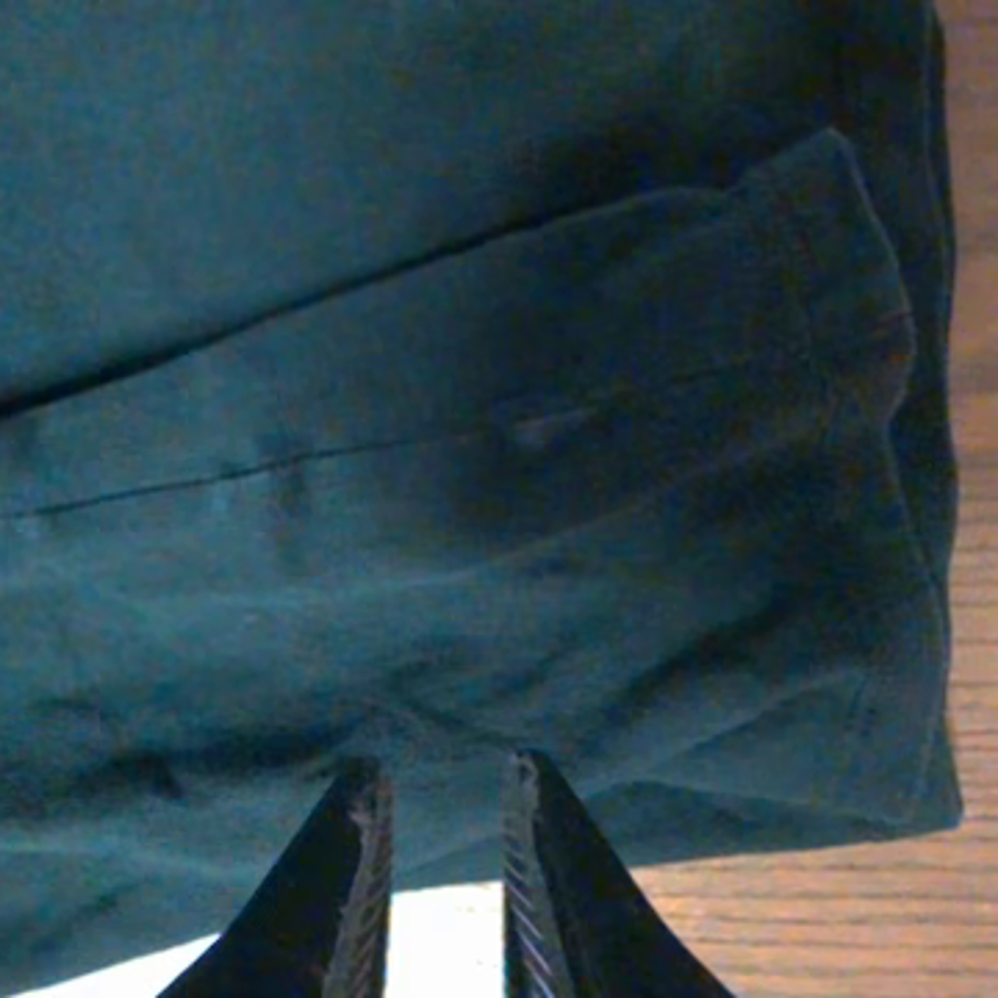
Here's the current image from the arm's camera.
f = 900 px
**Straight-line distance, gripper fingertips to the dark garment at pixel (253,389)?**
95 millimeters

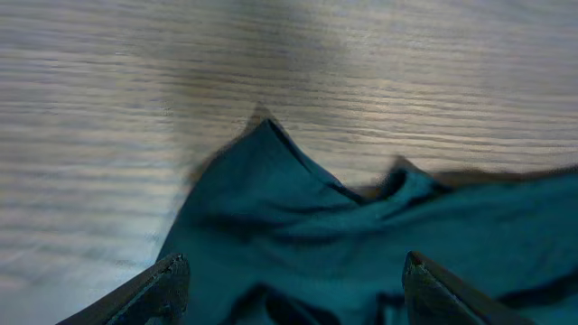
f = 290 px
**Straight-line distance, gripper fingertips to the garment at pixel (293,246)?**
110 millimeters

